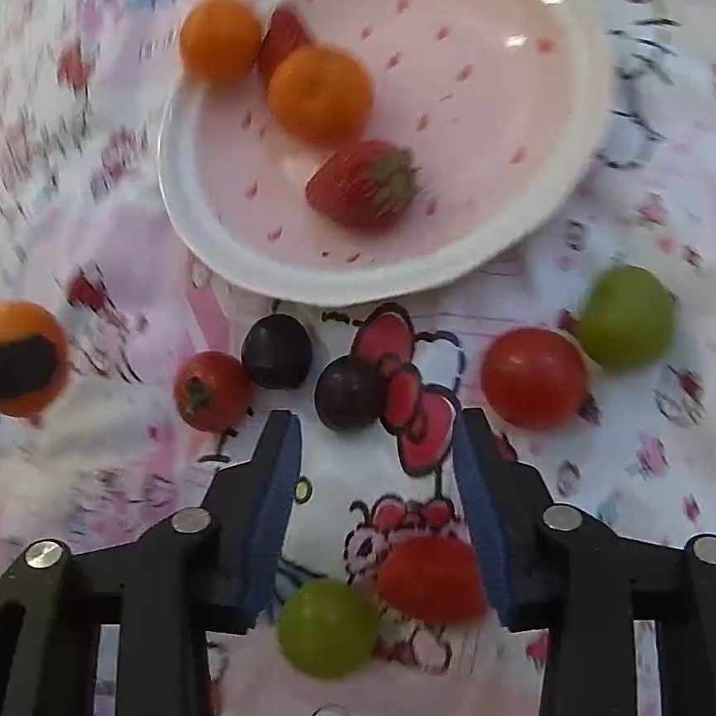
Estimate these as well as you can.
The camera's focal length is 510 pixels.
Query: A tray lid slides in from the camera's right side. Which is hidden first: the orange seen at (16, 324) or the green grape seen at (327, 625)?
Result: the green grape
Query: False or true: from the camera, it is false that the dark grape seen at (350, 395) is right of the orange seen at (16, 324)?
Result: false
